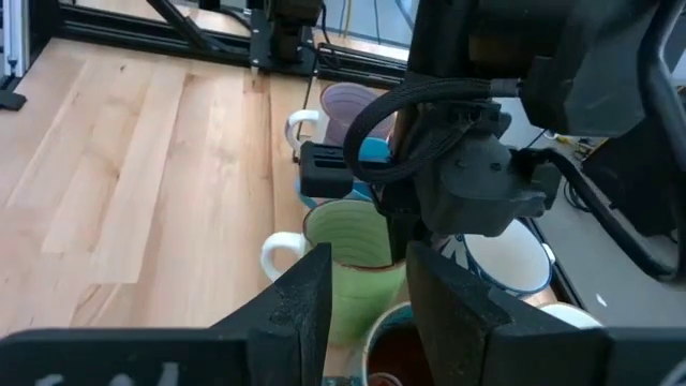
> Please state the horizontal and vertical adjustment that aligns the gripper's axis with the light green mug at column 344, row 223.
Left: 0.7 centimetres, down: 7.4 centimetres.
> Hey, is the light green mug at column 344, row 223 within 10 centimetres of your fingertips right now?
No.
